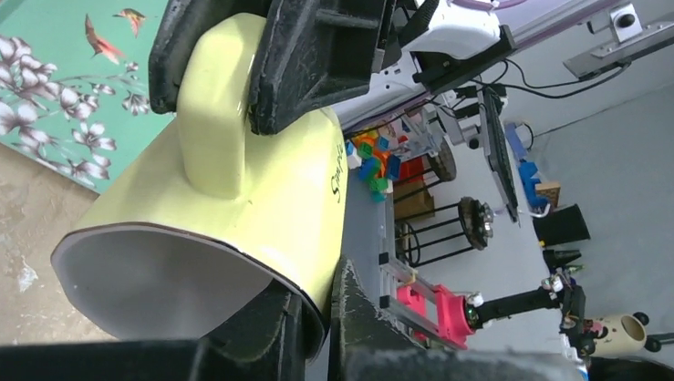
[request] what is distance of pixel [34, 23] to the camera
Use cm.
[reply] 46.6 centimeters.
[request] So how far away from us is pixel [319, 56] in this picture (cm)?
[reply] The camera is 11.9 centimeters from pixel [319, 56].
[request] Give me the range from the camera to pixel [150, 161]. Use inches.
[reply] I'd estimate 4.4 inches.
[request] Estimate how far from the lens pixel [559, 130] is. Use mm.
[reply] 2859 millimeters or so.
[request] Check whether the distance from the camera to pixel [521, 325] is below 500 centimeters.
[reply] Yes.
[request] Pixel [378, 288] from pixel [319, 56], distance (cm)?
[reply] My estimate is 84.1 centimeters.
